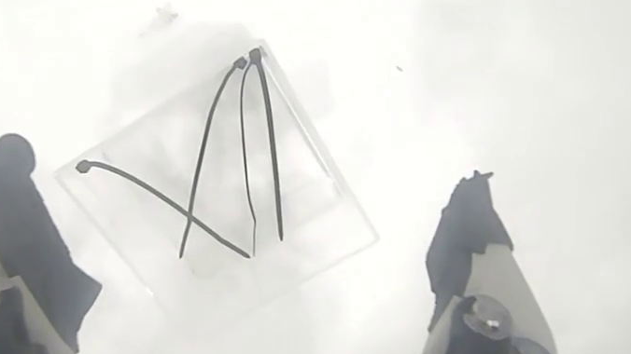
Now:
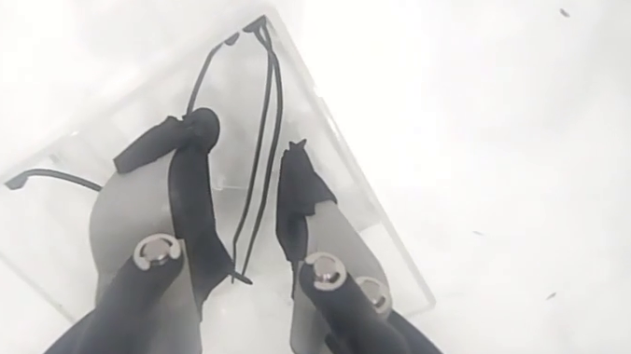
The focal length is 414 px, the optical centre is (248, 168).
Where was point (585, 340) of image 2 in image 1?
hidden
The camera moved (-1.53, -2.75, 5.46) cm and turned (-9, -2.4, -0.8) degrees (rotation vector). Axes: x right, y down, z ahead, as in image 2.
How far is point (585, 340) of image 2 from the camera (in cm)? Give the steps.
In image 1: hidden, so can't triangulate
Depth by eye ≈ 17.9 cm
